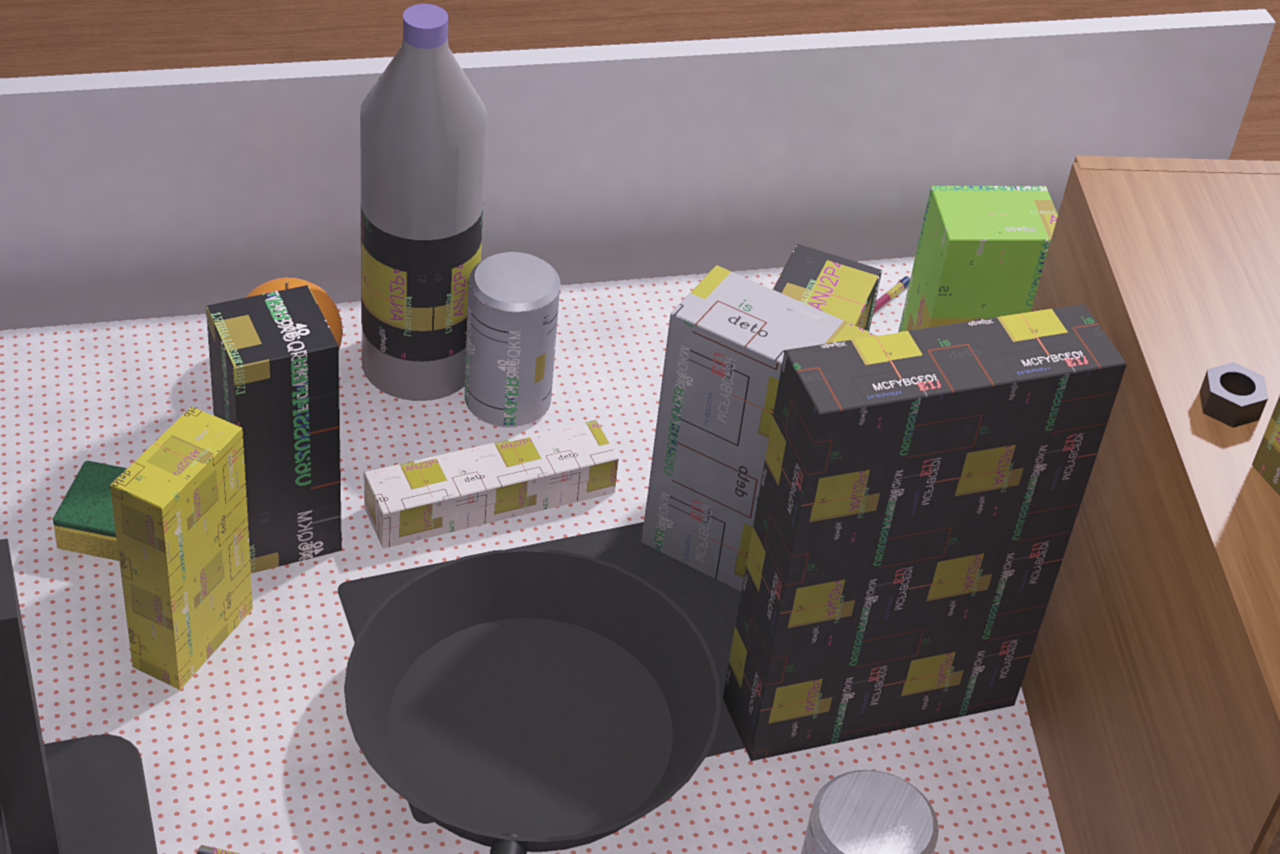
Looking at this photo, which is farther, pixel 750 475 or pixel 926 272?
pixel 926 272

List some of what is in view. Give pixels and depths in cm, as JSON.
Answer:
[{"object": "box", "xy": [489, 483], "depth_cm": 147.7}]

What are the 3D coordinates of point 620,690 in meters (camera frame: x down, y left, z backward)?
(0.175, 0.013, -1.392)

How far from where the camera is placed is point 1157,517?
3.859 feet

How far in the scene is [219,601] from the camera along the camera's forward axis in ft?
4.492

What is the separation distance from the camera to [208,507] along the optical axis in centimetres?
130.4

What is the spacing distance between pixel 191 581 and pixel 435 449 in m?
0.275

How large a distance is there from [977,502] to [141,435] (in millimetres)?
634

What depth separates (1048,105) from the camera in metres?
1.757

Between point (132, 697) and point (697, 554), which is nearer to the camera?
point (132, 697)

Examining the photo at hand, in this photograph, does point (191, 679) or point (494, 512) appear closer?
point (191, 679)

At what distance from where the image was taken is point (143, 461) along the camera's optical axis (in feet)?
4.186

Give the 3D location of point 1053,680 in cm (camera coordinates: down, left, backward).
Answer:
(16.4, -26.8, -136.0)

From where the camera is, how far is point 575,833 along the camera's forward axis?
51.42 inches

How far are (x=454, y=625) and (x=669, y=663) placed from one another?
0.486ft

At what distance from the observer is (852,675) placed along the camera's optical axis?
1332 mm

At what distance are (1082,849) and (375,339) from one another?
0.630 metres

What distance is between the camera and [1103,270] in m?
1.272
